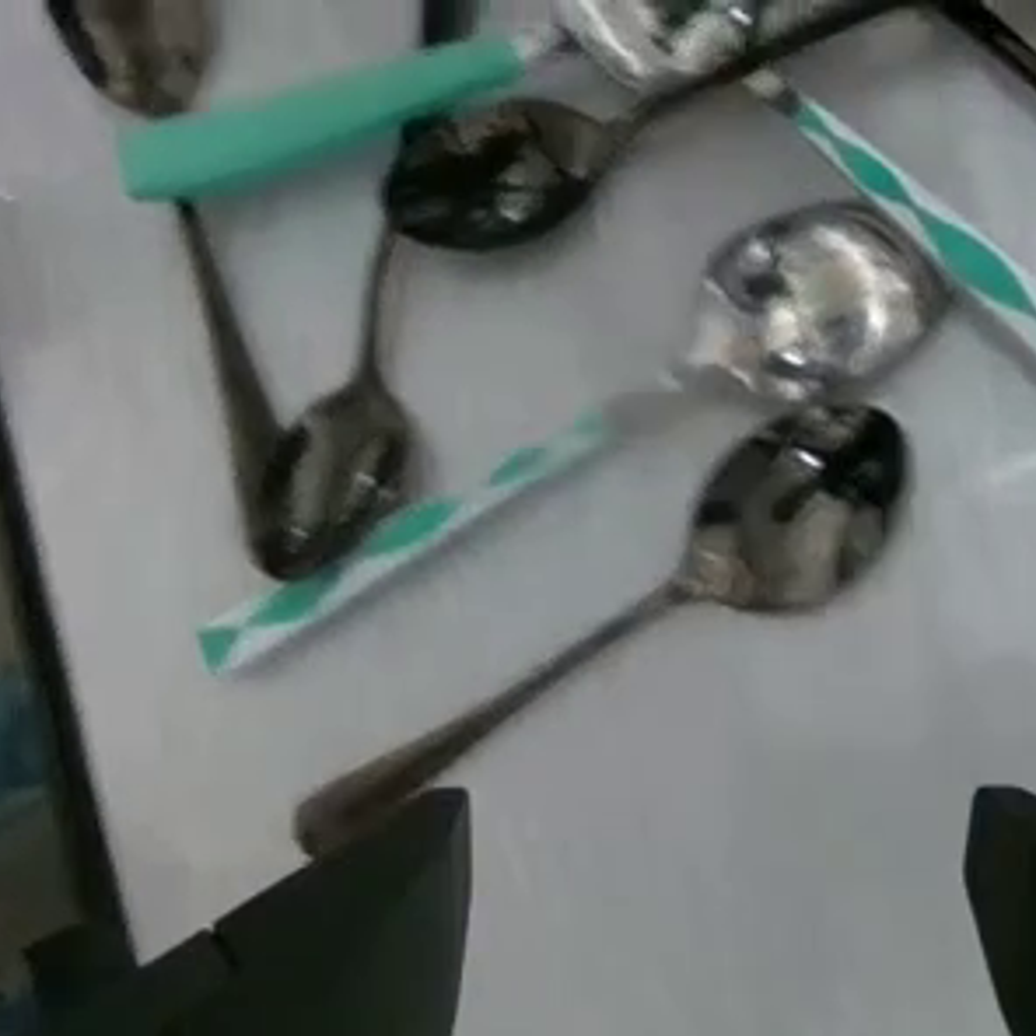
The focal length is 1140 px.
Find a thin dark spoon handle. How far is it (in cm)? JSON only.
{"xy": [365, 789], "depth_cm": 27.9}
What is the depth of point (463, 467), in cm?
27.9
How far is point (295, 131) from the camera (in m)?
0.28
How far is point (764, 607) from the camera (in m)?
0.25
